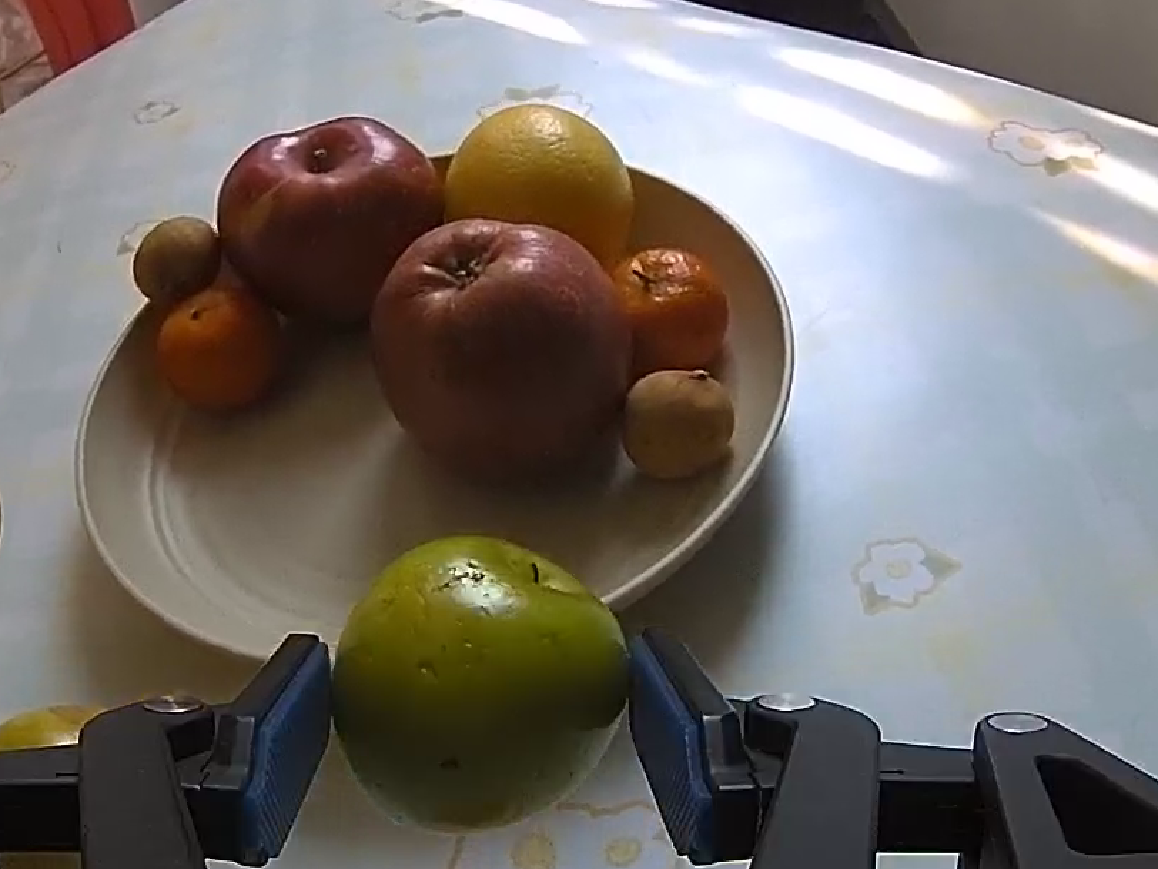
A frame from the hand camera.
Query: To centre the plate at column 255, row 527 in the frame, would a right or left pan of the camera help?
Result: left
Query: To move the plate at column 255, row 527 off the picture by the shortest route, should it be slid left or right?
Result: left
